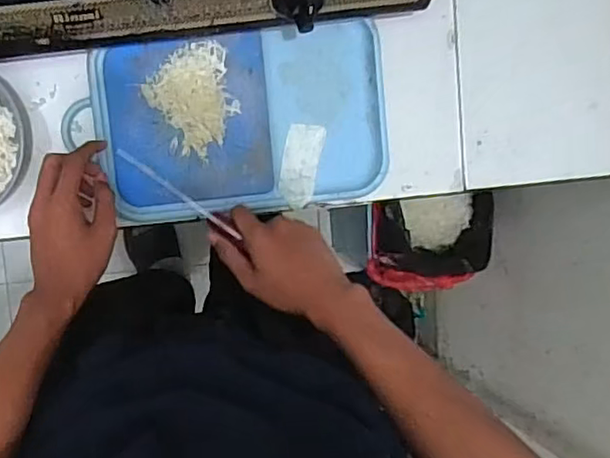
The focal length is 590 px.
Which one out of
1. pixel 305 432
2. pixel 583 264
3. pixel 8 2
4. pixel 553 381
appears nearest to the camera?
pixel 305 432

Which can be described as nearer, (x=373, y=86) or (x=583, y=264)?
(x=373, y=86)

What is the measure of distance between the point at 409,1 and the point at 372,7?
35 millimetres

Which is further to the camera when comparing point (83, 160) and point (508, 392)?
point (508, 392)

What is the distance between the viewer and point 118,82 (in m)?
0.575

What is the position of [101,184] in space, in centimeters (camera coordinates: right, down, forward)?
(-19.7, -4.4, 54.1)

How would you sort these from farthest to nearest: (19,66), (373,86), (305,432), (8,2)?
(373,86)
(19,66)
(8,2)
(305,432)

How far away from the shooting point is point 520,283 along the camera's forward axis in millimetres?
1133

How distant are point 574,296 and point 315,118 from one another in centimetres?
60.7

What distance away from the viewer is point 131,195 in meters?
0.590

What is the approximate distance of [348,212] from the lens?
4.669ft

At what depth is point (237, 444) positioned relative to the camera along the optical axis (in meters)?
0.354

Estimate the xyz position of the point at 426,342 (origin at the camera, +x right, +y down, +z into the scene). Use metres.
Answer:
(0.278, 0.272, 1.497)

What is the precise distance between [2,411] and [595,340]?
90.8 cm

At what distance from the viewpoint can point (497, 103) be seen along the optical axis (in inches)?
27.35

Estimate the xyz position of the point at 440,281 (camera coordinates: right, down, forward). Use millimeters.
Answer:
(242, 98, 1172)

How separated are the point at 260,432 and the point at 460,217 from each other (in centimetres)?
85.4

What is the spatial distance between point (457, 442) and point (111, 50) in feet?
1.524

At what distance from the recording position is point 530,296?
1.119 meters

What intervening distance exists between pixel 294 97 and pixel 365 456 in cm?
39.2

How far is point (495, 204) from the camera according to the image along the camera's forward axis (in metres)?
1.116

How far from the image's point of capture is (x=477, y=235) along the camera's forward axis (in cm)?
113.2
